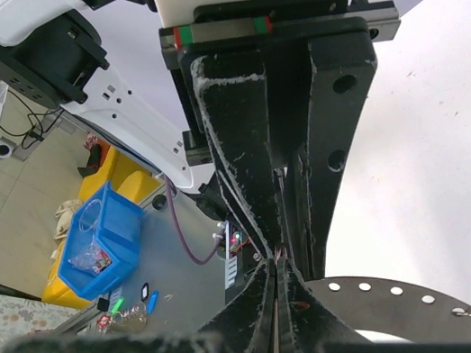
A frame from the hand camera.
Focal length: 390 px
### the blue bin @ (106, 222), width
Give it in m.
I'd estimate 0.243 meters.

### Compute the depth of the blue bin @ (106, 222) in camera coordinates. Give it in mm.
It's 872 millimeters away.

